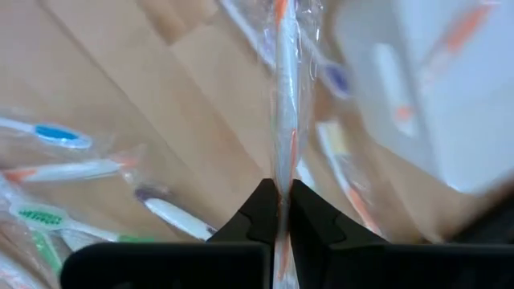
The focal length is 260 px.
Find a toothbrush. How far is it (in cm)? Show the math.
Position in the image: (150, 197)
Endpoints: (167, 223), (178, 207)
Size in the image = sqrt((178 - 167)**2 + (223 - 207)**2) = 19 px
Physical size ~ 1.5 cm
Depth = focal length * physical size / size in the image = 260 * 1.5 / 19 = 20.5 cm
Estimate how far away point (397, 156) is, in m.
0.228
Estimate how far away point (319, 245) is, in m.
0.064
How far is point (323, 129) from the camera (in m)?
0.208
